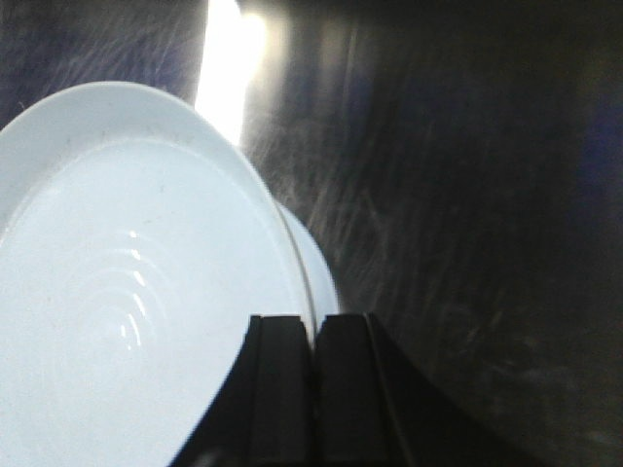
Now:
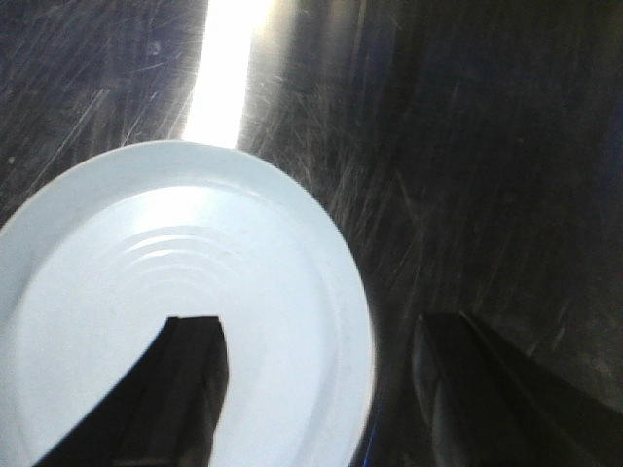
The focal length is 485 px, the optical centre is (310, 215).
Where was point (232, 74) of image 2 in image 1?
[227, 112]
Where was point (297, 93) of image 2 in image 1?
[282, 127]
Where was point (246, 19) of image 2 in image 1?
[239, 67]
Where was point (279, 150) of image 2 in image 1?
[267, 174]
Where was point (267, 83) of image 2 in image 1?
[257, 119]
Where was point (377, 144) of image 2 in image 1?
[348, 167]
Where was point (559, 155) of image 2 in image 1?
[496, 173]
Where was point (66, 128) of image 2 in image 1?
hidden
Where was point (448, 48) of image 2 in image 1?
[406, 88]
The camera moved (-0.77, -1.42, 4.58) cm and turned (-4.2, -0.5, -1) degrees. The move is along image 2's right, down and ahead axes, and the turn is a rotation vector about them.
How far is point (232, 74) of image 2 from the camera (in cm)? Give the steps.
In image 1: (227, 112)
Lens distortion: small
With the camera's turn undone = (227, 112) rotated by (4.2, 0.5, 1) degrees = (232, 73)
Disparity in y = 73 - 74 = -1 px, too small to triangulate
Depth by eye ≈ 27.3 cm
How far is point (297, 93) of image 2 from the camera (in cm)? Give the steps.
In image 1: (282, 127)
Lens distortion: small
With the camera's turn undone = (282, 127) rotated by (4.2, 0.5, 1) degrees = (288, 89)
Disparity in x = 288 - 297 = -9 px, too small to triangulate
Depth by eye ≈ 26.3 cm
